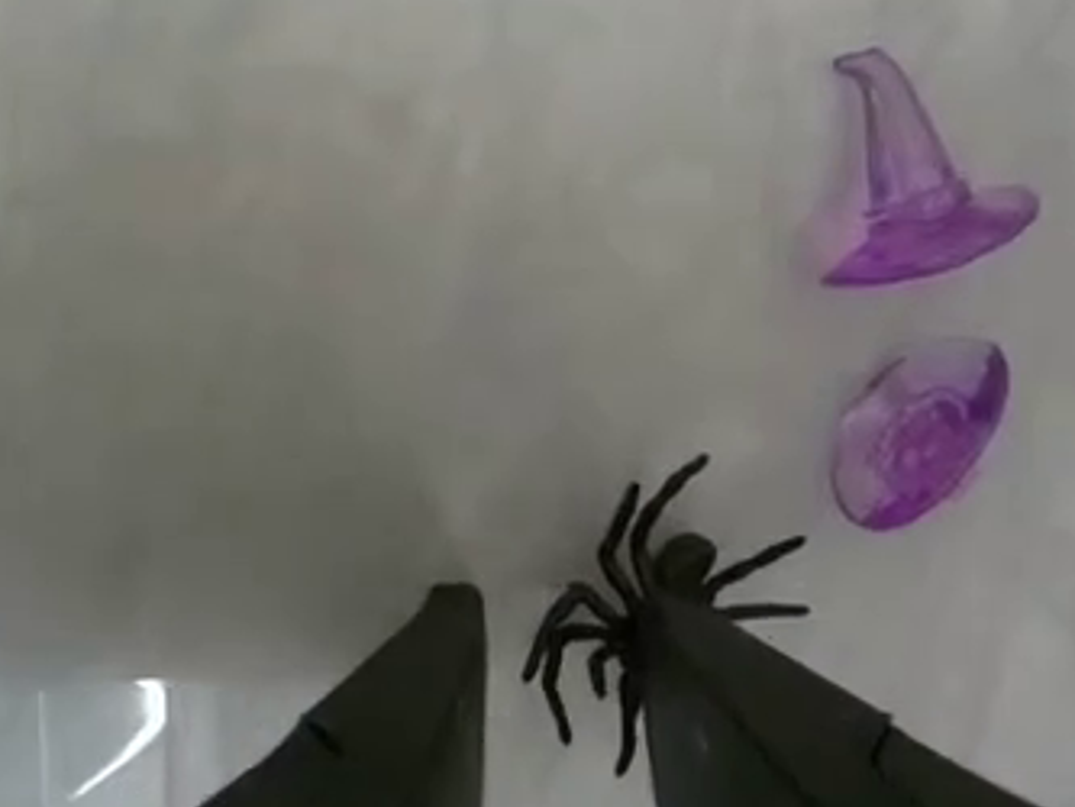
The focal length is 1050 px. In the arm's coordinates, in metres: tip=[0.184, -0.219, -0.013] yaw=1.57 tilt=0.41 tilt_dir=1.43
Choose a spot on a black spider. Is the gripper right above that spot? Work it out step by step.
Black spider: at (653, 605)
Where the gripper would land: (565, 636)
Error right in the picture ≈ 0.005 m
Error up in the picture ≈ 0.007 m
Picture right, in the arm's axes = (cos(yaw), sin(yaw)) = (cos(1.57), sin(1.57)) = (0.001, 1.000)
Picture up, in the arm's axes = (-sin(yaw), cos(yaw)) = (-1.000, 0.001)
Move = error right × picture right + error up × picture up = 0.005 × (0.001, 1.000) + 0.007 × (-1.000, 0.001) = (-0.007, 0.005) m
Goal = tip + move = (0.184, -0.219) + (-0.007, 0.005) = (0.177, -0.214) m
Length of the move = √((-0.007)² + 0.005²) = 0.009 m
Lined up (within 0.02 m)? 0.009 < 0.02, so yes
